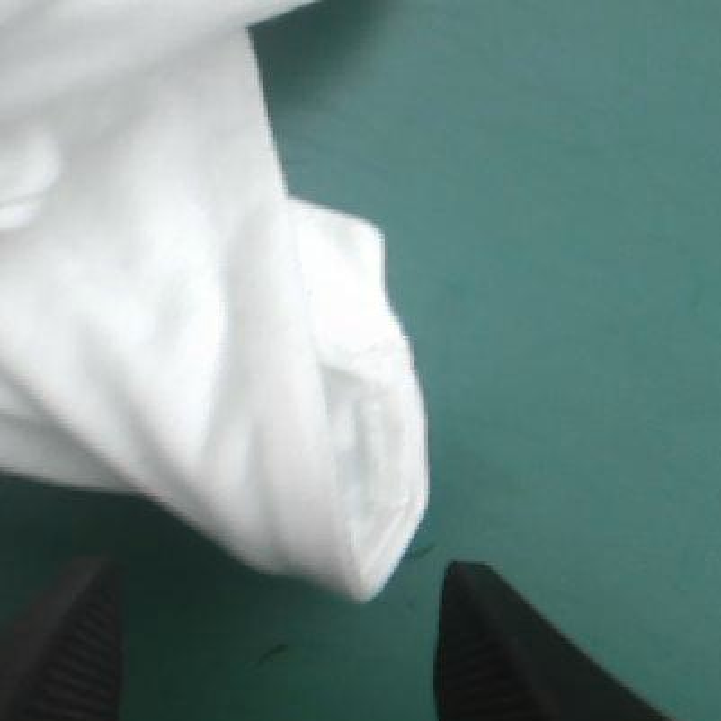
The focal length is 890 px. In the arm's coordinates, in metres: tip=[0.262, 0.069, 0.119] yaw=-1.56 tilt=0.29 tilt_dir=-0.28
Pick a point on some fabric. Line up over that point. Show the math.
Fabric: pixel (90, 324)
Spot straight below the gripper: (257, 537)
Gap right in the picture: about -0.029 m
Gap up in the picture: about 0.040 m
Picture right, in the arm's axes = (cos(yaw), sin(yaw)) = (cos(-1.56), sin(-1.56)) = (0.011, -1.000)
Picture up, in the arm's axes = (-sin(yaw), cos(yaw)) = (1.000, 0.011)
Move = gap right * picture right + gap up * picture up = -0.029 * (0.011, -1.000) + 0.040 * (1.000, 0.011) = (0.040, 0.029) m
New position = tip + move = (0.262, 0.069) + (0.040, 0.029) = (0.302, 0.098) m
Distance to move = sqrt(0.040^2 + 0.029^2) = 0.049 m
Lined up already (within 0.02 m)? 0.049 >= 0.02, so no
